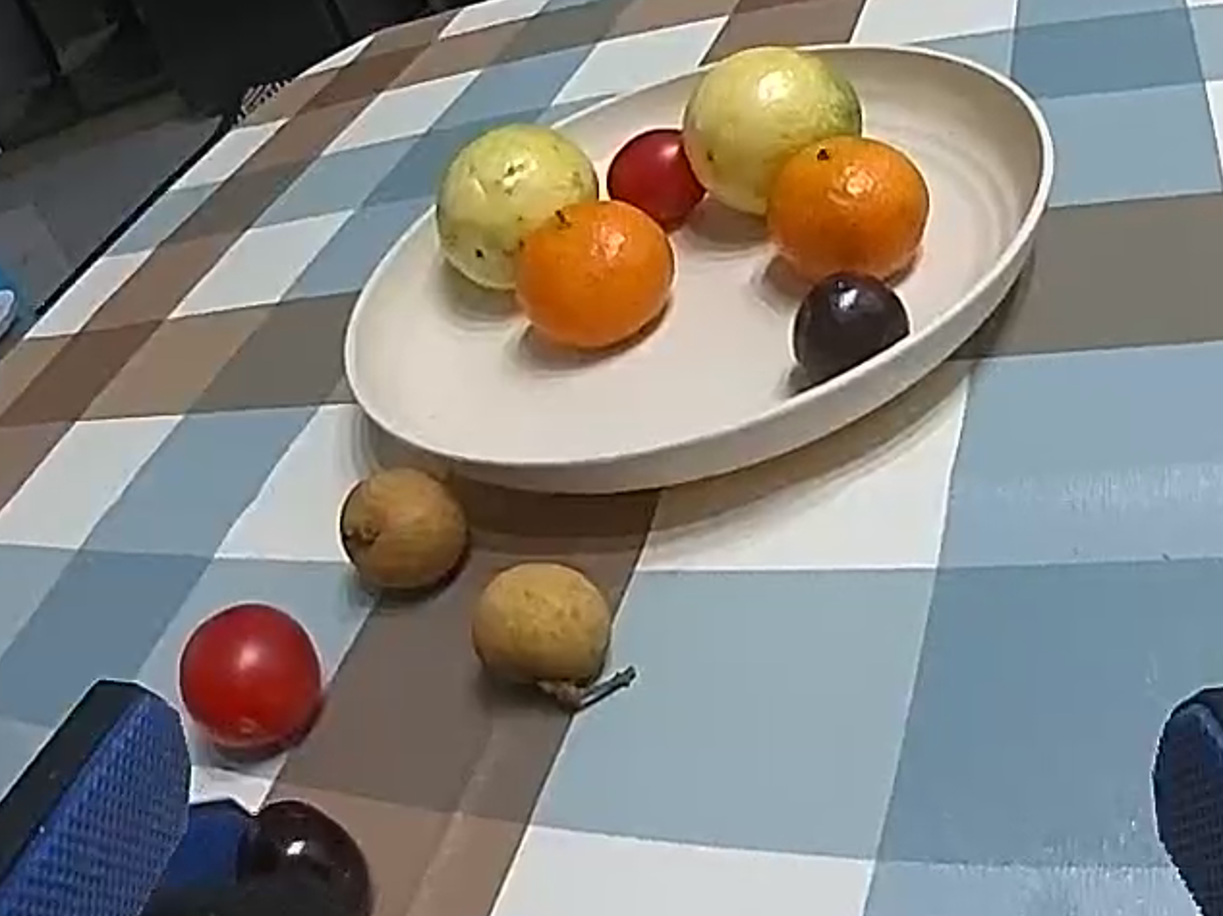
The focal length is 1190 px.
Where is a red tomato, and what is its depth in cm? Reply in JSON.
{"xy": [246, 675], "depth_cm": 23.1}
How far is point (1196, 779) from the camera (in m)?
0.102
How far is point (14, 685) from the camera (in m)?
0.293
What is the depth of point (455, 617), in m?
0.261
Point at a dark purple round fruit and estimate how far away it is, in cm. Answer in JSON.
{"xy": [847, 317], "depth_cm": 26.2}
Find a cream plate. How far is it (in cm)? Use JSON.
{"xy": [449, 370], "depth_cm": 33.8}
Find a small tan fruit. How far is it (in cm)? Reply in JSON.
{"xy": [397, 528], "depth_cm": 25.7}
